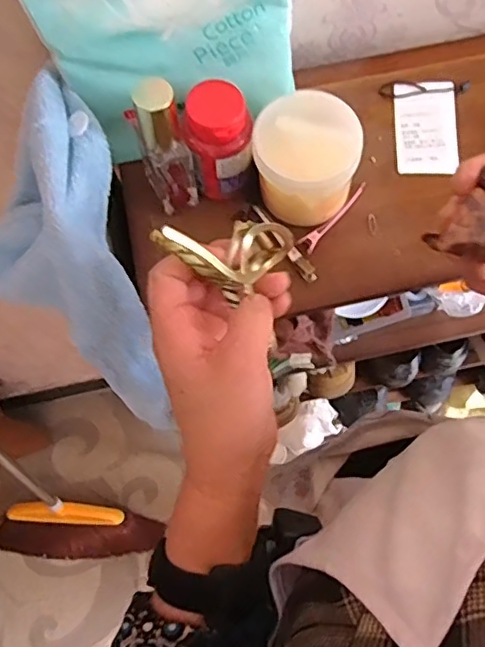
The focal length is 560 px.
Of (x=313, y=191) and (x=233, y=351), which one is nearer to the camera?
(x=233, y=351)

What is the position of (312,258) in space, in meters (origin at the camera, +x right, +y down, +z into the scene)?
(0.059, -0.053, 0.460)

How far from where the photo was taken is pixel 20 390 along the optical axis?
1.30 m

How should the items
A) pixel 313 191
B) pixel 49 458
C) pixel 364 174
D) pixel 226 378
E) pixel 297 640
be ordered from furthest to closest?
pixel 49 458, pixel 364 174, pixel 313 191, pixel 226 378, pixel 297 640

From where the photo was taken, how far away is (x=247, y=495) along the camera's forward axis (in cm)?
31.5

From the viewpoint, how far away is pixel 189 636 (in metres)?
0.29

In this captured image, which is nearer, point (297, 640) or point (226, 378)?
point (297, 640)

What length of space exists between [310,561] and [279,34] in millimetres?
353

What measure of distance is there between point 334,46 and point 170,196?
23.4 centimetres

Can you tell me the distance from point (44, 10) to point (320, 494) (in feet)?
1.29

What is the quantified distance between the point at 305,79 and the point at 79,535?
1.17m

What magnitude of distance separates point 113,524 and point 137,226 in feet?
3.18

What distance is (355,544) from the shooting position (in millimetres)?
264

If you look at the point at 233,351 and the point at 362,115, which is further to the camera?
the point at 362,115

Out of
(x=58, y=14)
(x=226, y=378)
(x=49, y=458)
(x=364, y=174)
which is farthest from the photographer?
(x=49, y=458)

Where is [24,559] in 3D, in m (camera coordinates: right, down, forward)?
(-0.497, 0.545, 1.318)

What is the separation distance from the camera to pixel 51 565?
130.5cm

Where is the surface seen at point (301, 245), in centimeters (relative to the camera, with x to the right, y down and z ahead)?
(5.0, -6.3, 46.1)

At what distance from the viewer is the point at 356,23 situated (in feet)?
1.72

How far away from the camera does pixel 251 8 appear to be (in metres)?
0.39

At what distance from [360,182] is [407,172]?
43 millimetres

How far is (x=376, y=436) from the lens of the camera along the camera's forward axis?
505mm

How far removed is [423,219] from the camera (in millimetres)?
462
